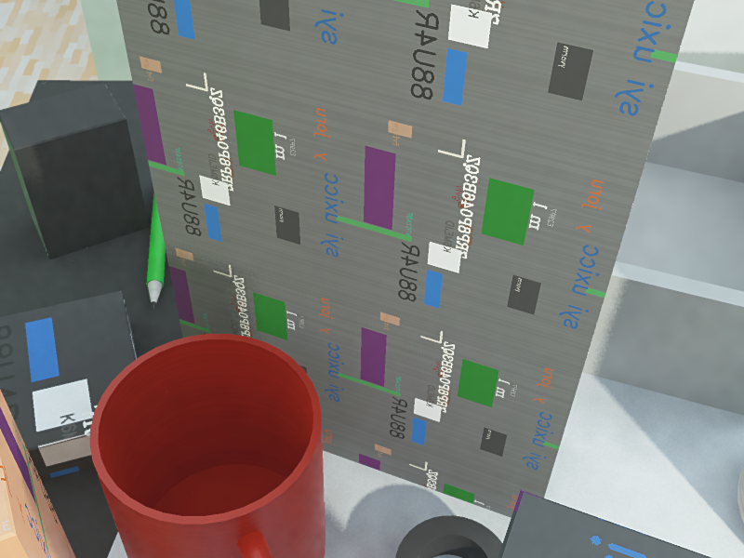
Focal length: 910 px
<question>how far away is the pen at 155,258 from the camera in this shot</question>
<answer>529 mm</answer>
<question>please estimate depth for the box at 75,168</question>
<answer>506 mm</answer>
<question>How much distance lies between the box at 75,168 and the pen at 155,258, point to point?</question>
<answer>67 mm</answer>
<question>Work out how far the spot at 120,458 is from the camera's viewpoint.</question>
<answer>373 mm</answer>
<question>Which sits closer to the camera, the spot at 147,419 or the spot at 589,523, in this frame?</question>
<answer>the spot at 589,523</answer>
<question>depth of the spot at 263,315</question>
<answer>393 mm</answer>
